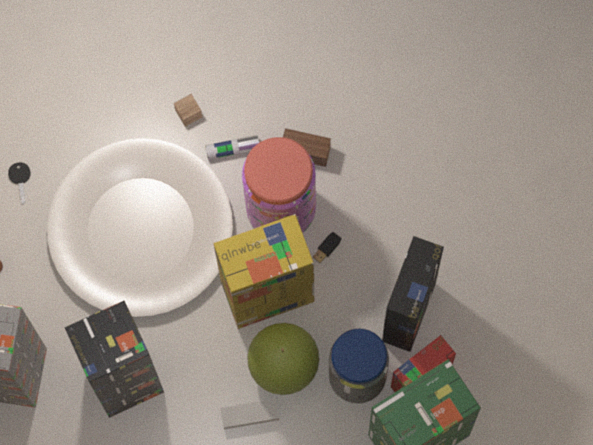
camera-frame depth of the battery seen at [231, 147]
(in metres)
2.30 m
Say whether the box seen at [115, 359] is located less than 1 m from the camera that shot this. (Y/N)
N
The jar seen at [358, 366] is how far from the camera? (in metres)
2.13 m
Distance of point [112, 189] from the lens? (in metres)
2.30 m
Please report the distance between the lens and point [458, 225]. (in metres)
2.29 m
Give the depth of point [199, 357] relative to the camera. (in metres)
2.25 m
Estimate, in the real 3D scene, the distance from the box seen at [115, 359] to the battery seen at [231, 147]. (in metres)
0.37 m
